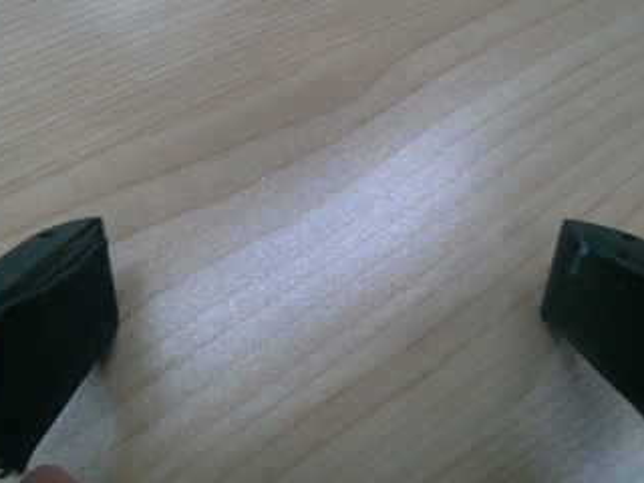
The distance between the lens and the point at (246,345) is 3.9 in.
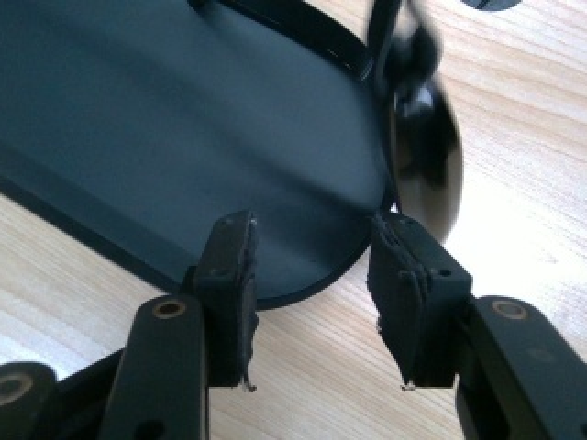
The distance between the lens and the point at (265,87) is 8.6 in.
